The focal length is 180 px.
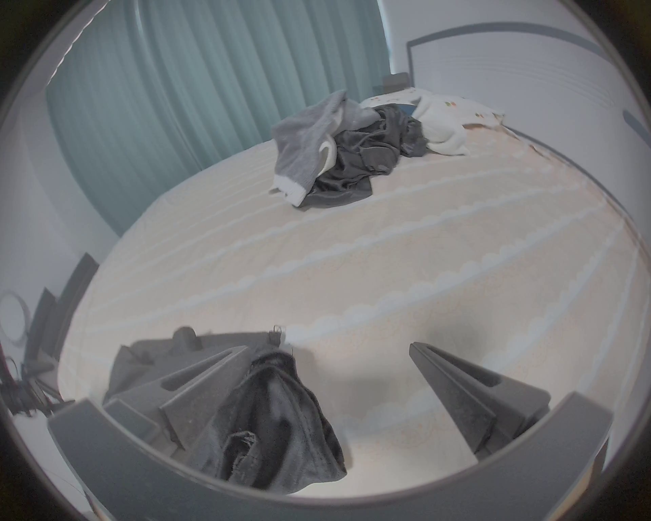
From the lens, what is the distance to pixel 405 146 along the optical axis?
308mm

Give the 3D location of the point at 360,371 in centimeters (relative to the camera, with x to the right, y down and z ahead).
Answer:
(2.5, 7.8, 11.0)

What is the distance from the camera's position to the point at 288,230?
0.23m

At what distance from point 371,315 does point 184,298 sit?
0.789 feet

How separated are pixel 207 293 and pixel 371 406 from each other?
0.703 feet

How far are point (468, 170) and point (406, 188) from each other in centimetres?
14.7

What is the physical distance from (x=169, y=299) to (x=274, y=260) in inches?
7.36

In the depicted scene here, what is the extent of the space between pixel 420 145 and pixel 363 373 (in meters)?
0.41

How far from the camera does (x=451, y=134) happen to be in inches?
10.14

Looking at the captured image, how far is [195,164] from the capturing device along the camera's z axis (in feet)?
3.91

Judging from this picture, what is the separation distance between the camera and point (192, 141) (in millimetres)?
1046

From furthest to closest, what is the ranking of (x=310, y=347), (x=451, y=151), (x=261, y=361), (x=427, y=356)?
(x=451, y=151) > (x=310, y=347) > (x=261, y=361) > (x=427, y=356)

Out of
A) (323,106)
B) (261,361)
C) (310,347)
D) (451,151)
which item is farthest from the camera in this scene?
(451,151)

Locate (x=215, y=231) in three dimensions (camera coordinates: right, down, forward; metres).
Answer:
(-0.206, -0.056, 0.297)

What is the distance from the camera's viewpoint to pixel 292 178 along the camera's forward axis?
0.26 m

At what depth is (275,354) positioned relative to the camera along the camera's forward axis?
10.4 cm

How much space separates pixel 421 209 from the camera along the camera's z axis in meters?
0.20

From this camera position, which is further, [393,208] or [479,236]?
[393,208]

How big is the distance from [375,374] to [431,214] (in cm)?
18.5

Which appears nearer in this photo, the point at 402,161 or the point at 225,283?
the point at 225,283

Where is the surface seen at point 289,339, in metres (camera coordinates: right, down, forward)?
(-0.030, 0.065, 0.138)

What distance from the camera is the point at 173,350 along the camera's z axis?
0.12m
